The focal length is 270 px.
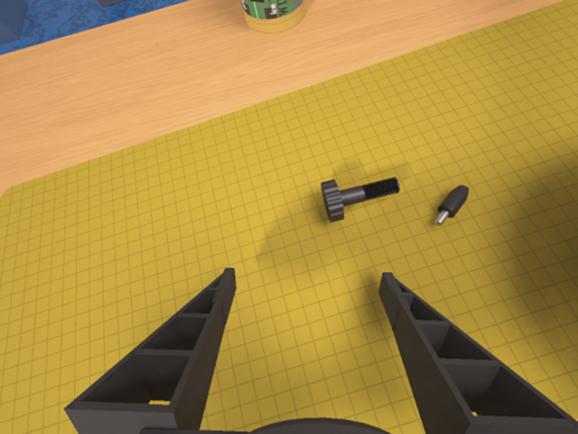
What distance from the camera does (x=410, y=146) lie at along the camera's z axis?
0.213 meters

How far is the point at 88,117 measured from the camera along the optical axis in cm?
27.3

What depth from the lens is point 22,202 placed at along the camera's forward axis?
0.804 ft

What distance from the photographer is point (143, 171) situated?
0.784 ft

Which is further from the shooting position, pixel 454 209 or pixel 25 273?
pixel 25 273

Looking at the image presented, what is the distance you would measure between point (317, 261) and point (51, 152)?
273 millimetres

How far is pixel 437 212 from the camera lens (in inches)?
7.54

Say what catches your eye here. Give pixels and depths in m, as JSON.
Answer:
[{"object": "plug", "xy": [452, 203], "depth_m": 0.180}, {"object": "bolt", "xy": [354, 195], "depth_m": 0.183}]

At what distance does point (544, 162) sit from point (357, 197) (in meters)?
0.138

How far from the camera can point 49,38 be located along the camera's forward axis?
155.7 centimetres

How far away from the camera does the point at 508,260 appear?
174 mm

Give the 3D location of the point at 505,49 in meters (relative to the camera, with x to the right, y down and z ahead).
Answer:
(0.185, -0.143, 0.234)

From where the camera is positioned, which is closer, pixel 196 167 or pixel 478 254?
pixel 478 254

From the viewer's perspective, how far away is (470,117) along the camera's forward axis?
215mm

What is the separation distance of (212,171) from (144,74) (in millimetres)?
149

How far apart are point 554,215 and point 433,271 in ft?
0.291

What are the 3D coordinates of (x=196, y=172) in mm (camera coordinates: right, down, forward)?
(-78, -38, 231)

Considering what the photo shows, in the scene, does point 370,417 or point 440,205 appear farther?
point 440,205
